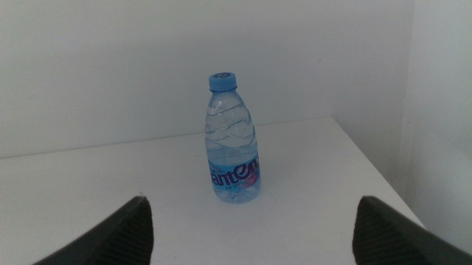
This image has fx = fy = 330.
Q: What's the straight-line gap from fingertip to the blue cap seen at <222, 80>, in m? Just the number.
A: 0.272
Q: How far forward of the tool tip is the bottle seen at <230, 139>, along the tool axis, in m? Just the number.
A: 0.266
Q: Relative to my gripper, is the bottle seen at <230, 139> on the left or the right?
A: left
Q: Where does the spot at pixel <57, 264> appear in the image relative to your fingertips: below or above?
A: below
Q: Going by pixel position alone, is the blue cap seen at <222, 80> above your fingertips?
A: yes
